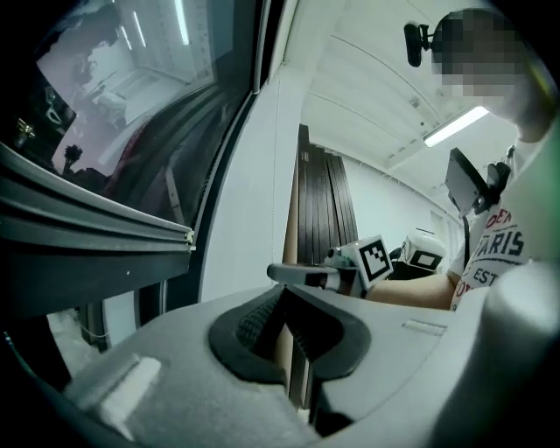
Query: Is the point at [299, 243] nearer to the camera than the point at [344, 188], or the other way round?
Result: the point at [299, 243]
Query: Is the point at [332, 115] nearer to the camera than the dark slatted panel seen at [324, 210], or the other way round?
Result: the dark slatted panel seen at [324, 210]
